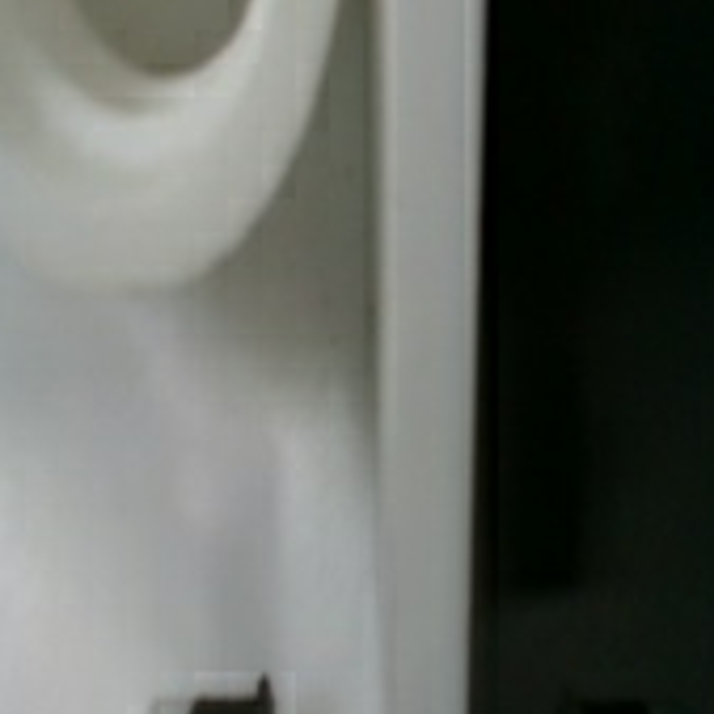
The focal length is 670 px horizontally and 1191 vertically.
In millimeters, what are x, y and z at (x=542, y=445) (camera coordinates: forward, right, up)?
(87, 24, -7)

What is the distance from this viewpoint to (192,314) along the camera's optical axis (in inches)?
3.11

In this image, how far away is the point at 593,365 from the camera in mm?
84

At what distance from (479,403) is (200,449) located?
0.116ft

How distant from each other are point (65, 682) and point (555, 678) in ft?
0.224

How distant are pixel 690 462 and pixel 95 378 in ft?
0.251

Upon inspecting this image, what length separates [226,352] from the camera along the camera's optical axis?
8.0 centimetres

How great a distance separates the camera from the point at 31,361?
79mm

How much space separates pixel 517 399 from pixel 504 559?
0.014m

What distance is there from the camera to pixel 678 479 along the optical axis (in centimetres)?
8.9

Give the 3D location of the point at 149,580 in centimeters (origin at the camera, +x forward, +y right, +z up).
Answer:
(8.7, -2.7, -1.6)

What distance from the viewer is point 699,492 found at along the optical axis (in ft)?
0.294

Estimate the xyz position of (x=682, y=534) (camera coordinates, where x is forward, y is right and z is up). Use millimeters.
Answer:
(91, 45, -14)

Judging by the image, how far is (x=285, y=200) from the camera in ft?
0.251

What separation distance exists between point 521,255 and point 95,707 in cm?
6.6

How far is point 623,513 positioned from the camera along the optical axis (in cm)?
9.0

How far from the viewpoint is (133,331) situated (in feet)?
0.259
